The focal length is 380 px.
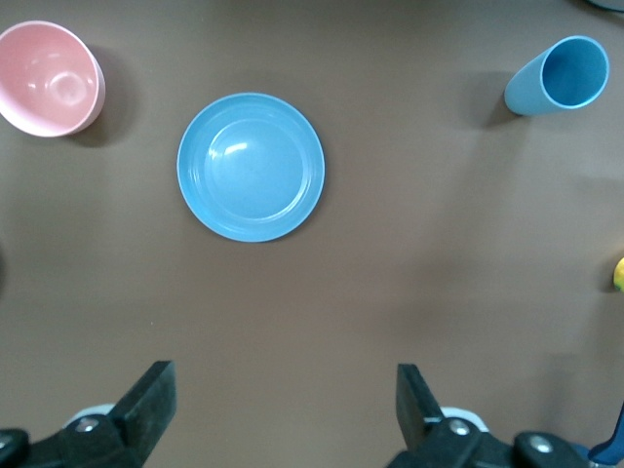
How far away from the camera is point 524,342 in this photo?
575 mm

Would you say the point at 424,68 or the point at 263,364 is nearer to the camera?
the point at 424,68

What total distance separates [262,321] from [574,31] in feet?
1.970

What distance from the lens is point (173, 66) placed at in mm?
514

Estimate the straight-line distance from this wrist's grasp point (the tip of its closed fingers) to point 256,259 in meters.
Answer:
0.395

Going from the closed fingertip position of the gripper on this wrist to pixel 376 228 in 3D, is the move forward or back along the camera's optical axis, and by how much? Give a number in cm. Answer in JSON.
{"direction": "forward", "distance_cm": 38.4}

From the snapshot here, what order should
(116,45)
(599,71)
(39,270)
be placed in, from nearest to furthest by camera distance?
1. (599,71)
2. (116,45)
3. (39,270)

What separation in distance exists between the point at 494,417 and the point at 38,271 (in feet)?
2.398

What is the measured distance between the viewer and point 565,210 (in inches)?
21.61

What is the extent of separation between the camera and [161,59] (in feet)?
1.680

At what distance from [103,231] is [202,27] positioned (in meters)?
0.317

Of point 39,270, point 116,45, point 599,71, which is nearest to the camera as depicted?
point 599,71

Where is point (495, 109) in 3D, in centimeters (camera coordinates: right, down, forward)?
(25.6, -17.8, 52.8)

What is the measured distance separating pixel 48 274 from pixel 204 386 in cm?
28.4

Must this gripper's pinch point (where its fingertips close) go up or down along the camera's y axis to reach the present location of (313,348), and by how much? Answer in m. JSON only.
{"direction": "down", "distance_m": 0.111}

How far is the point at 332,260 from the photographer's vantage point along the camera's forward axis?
1.815ft

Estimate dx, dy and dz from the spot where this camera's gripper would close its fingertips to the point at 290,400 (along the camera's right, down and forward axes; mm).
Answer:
(-27, 195, 418)

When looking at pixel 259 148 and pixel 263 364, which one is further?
pixel 263 364

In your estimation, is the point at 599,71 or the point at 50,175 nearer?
the point at 599,71

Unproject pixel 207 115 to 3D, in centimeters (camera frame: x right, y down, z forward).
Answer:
(-14.4, -16.2, 50.6)

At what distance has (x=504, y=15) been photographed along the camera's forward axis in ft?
1.681

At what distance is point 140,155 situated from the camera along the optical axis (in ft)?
1.734

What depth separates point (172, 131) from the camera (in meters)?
0.525

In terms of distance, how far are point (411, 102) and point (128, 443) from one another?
51.9 cm

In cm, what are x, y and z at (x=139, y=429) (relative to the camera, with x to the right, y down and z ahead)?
(-5.6, 6.2, 11.9)

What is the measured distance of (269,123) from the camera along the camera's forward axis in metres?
0.519

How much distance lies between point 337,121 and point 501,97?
9.17 inches
